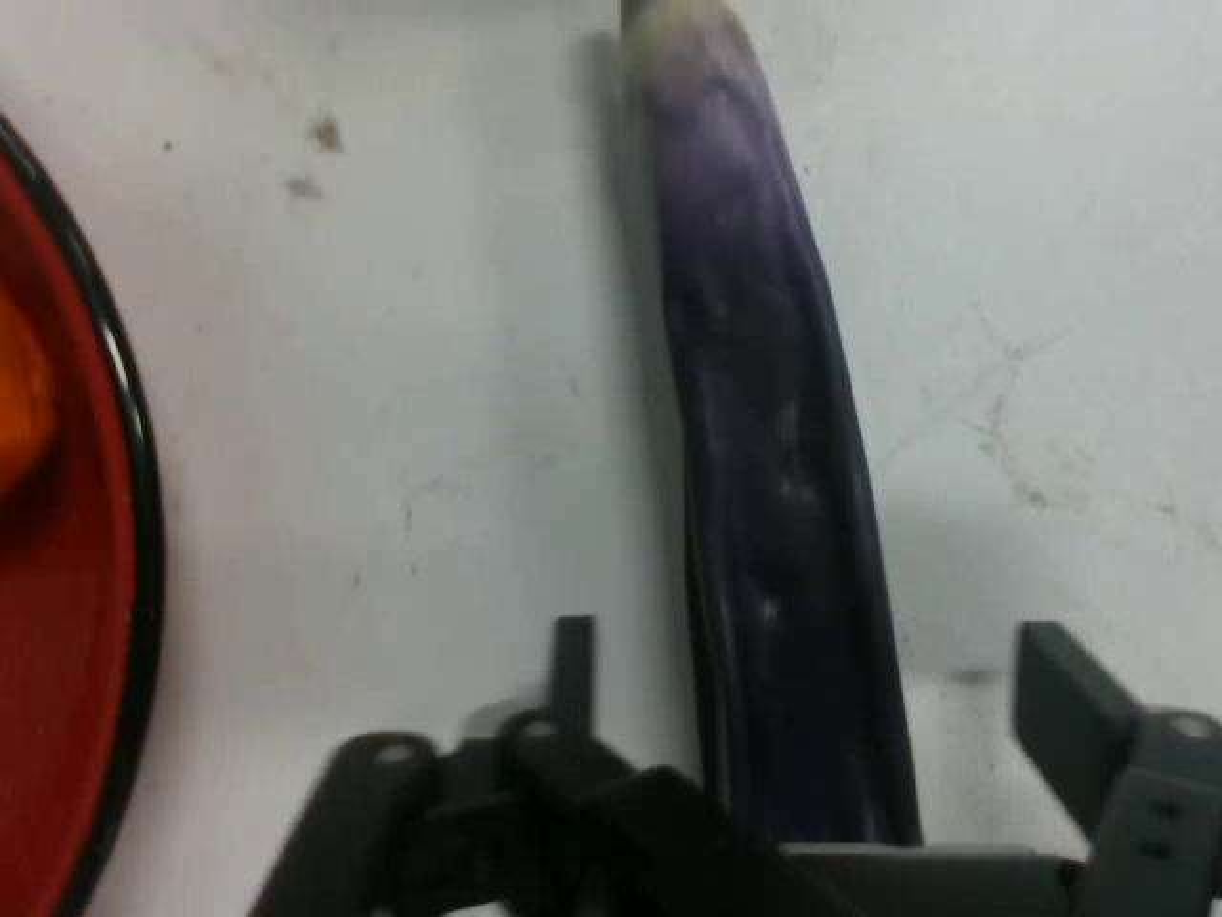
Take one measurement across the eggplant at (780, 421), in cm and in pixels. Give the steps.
True span ≈ 3.1 cm
Edge pixels: (685, 434), (853, 412)
Span in pixels = √((853 - 685)² + (434 - 412)²) = 169 px
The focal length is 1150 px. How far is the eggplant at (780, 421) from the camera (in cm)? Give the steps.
Depth = focal length · true span / span in pixels = 1150 · 3.1 / 169 = 21.1 cm
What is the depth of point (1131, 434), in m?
0.222
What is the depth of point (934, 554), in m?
0.224
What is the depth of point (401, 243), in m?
0.237
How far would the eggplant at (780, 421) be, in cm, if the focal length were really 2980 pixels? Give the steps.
Depth = focal length · true span / span in pixels = 2980 · 3.1 / 169 = 54.7 cm
